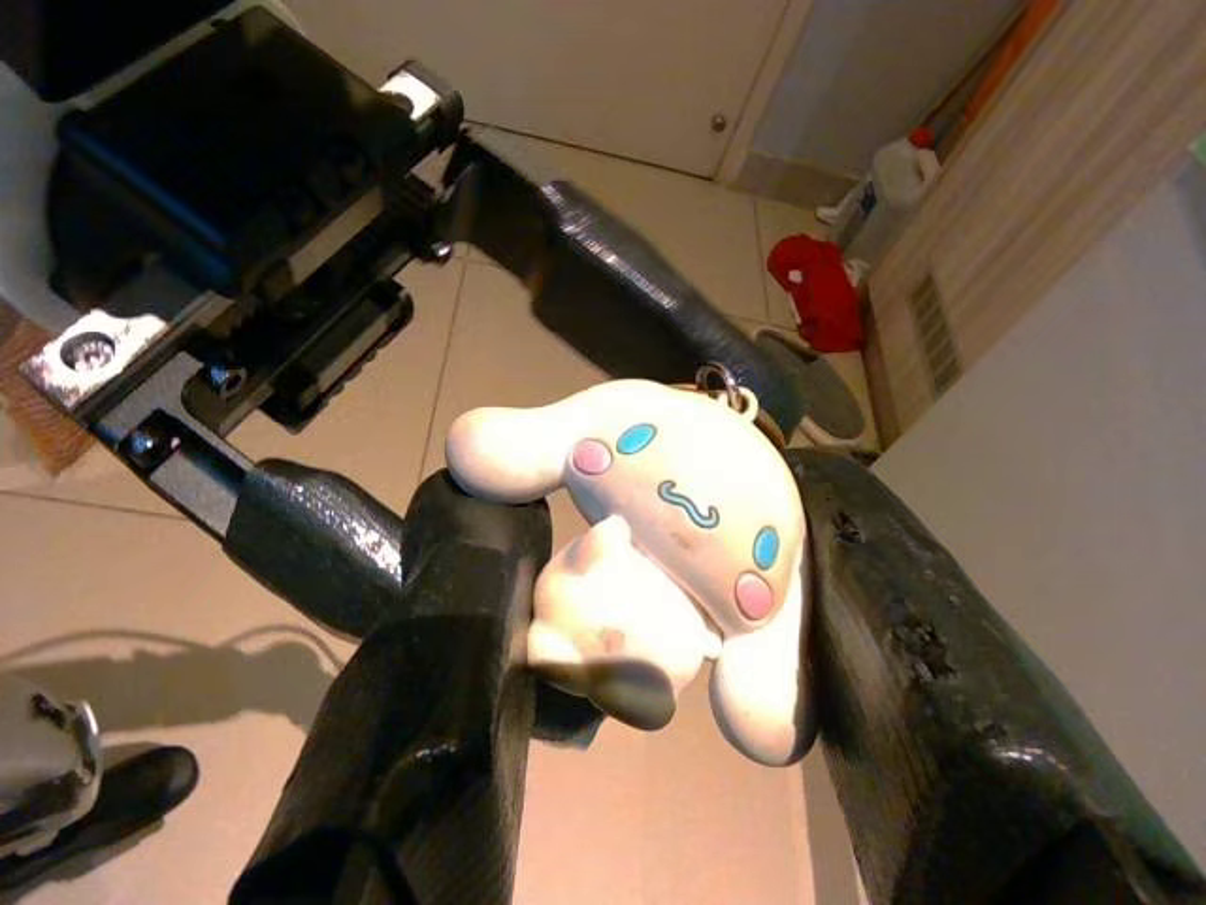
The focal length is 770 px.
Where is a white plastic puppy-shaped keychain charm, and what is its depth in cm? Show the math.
Location: (684, 574)
Edges: (533, 607), (802, 551)
Size in pixels = sqrt((802 - 533)^2 + (607 - 551)^2) = 275 px
True size: about 3.0 cm
Distance = focal length * true size / size in pixels = 770 * 3.0 / 275 = 8.4 cm
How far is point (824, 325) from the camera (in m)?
1.14
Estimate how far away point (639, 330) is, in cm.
13.5
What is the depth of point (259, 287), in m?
0.12
